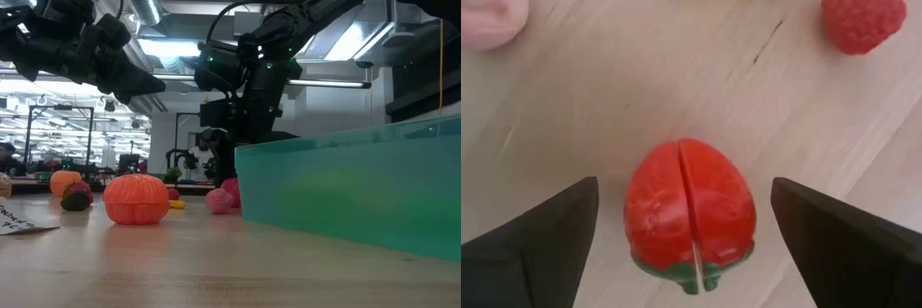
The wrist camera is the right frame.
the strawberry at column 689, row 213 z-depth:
8.4 centimeters
